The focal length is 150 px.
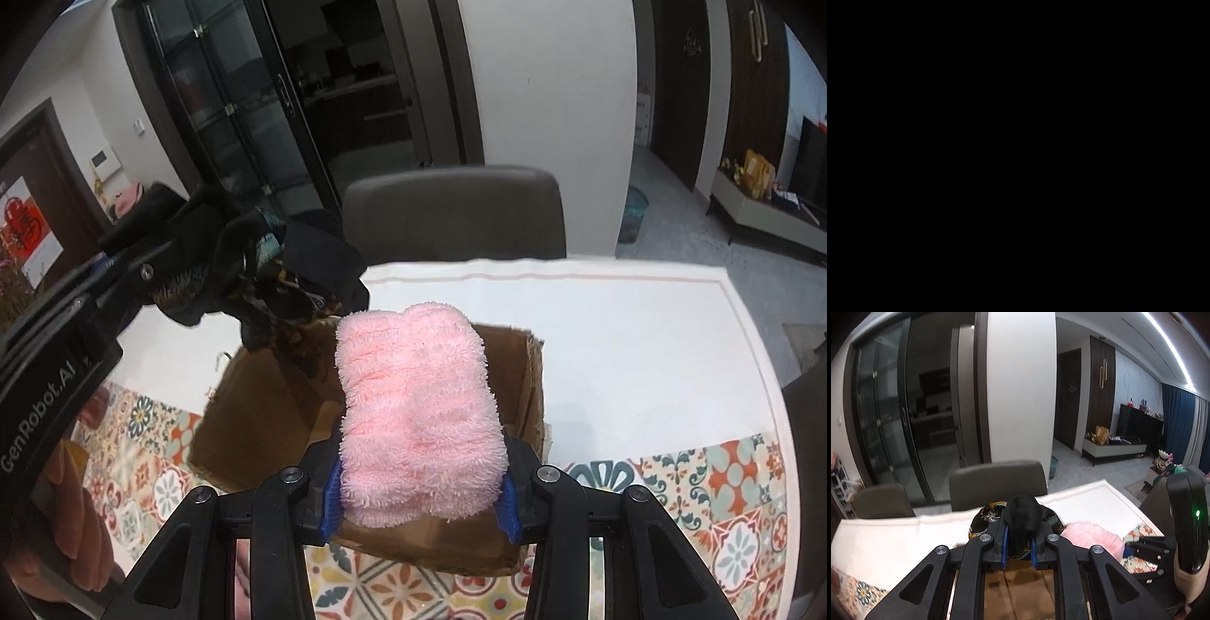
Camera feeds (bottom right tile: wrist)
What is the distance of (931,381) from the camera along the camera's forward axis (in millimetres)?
2267

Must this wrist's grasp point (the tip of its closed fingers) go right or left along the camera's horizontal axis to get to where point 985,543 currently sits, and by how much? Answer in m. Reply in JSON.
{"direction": "left", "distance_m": 0.020}

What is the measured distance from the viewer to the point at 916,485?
52.53 inches

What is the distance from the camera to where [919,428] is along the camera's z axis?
2.519 metres

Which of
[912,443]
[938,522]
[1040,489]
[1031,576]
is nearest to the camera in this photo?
[1031,576]

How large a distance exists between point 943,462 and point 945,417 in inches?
39.64

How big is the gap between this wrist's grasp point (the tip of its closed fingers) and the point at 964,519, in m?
0.382

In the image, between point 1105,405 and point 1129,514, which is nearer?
point 1129,514

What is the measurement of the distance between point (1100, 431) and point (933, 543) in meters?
2.556

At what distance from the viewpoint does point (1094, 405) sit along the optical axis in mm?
2080

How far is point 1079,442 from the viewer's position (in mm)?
2563

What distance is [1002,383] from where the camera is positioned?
976 mm

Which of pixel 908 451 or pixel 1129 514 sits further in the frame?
pixel 908 451

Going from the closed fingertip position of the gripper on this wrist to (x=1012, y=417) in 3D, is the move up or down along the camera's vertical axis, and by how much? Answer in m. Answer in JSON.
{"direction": "up", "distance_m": 0.494}

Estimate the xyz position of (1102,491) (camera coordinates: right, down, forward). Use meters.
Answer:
(0.368, 0.081, 0.562)

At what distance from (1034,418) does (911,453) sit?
1203 mm

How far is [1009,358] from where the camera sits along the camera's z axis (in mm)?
879

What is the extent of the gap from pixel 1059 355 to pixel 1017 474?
11.077 ft

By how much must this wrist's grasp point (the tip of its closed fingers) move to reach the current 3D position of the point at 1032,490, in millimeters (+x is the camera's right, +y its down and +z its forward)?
(54, 31, 439)

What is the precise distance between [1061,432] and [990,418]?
7.941 ft

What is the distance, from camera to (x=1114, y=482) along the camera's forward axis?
1.860 m

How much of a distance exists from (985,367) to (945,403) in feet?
7.878

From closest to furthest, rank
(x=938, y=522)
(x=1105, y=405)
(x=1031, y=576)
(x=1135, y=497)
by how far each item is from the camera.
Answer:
(x=1031, y=576)
(x=938, y=522)
(x=1135, y=497)
(x=1105, y=405)

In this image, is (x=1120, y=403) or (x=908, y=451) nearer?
(x=908, y=451)

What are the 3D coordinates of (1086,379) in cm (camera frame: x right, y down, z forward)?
(117.5, -161.2, 194.5)

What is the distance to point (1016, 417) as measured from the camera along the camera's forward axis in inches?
45.65

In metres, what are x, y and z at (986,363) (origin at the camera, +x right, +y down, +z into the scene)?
(-0.241, -0.835, 0.861)
